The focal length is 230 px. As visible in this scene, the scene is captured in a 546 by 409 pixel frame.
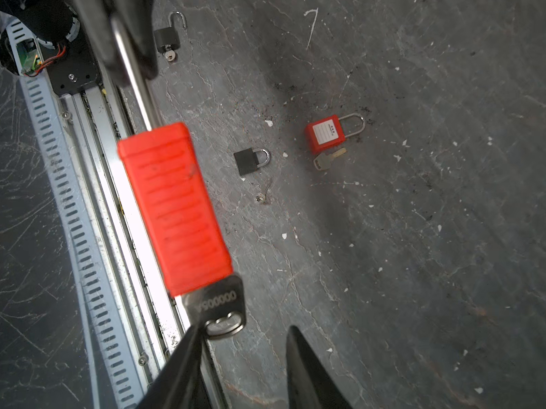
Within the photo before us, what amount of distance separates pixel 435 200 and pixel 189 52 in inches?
16.80

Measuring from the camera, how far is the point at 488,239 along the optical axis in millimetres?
376

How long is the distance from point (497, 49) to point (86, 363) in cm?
74.7

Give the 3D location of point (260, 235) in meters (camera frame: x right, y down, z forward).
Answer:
(-0.020, 0.042, 0.333)

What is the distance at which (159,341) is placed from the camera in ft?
0.984

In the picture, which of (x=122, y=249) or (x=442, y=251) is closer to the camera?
(x=122, y=249)

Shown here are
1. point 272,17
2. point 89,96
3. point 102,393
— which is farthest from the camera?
point 272,17

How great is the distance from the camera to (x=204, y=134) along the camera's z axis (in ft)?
1.105

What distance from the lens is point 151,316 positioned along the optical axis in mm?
302

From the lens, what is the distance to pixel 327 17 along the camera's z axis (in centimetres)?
38.1

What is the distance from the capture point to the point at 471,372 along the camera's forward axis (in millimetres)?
353

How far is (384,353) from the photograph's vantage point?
339 millimetres

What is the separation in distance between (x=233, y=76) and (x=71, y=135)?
0.257m

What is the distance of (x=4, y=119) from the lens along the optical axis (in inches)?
11.67

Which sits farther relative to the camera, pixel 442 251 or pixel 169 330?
pixel 442 251

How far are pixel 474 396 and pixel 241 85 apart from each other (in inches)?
20.62

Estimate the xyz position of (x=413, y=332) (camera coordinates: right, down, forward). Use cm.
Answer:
(19.1, 16.7, 34.8)
